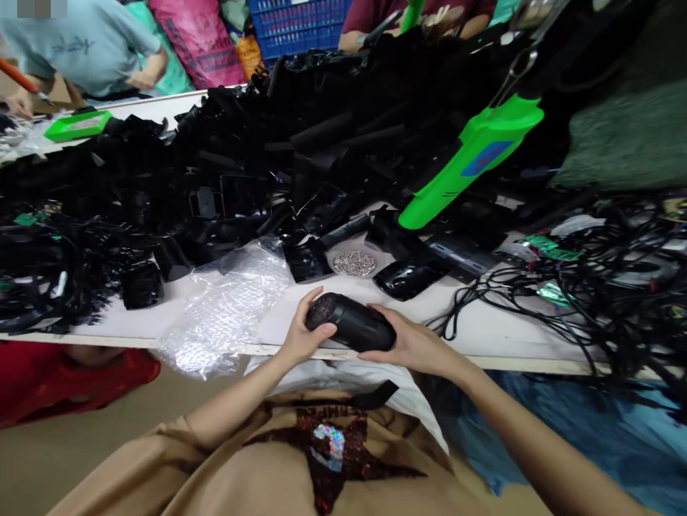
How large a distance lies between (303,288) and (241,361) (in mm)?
199

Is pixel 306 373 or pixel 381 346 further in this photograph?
pixel 306 373

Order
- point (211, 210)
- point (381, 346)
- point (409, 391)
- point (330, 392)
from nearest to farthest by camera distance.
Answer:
1. point (381, 346)
2. point (330, 392)
3. point (211, 210)
4. point (409, 391)

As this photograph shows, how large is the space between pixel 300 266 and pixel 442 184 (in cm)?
29.2

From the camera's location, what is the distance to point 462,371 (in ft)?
0.93

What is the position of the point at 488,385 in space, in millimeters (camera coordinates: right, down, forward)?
(152, 183, 282)

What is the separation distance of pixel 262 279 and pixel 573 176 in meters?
0.57

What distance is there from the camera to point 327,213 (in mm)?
464

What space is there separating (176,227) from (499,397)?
0.67 m

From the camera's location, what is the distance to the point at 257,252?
39.4 cm

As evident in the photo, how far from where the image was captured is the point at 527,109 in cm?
17.5

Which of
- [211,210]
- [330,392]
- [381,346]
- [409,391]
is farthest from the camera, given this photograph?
[409,391]

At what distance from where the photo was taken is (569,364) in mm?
388

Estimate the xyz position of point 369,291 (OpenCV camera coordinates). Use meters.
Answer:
(0.044, 0.080, 0.428)

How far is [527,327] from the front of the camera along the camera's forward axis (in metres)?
0.42

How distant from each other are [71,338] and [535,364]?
31.80 inches

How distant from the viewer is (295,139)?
0.36 meters

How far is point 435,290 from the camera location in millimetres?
442

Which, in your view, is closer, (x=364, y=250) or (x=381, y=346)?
(x=381, y=346)

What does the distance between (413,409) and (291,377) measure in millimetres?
234

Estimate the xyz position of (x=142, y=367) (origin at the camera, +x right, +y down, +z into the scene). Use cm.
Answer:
(-88.7, 64.1, 83.6)

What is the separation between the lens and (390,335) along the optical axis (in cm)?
32.3

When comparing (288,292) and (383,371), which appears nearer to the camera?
(288,292)
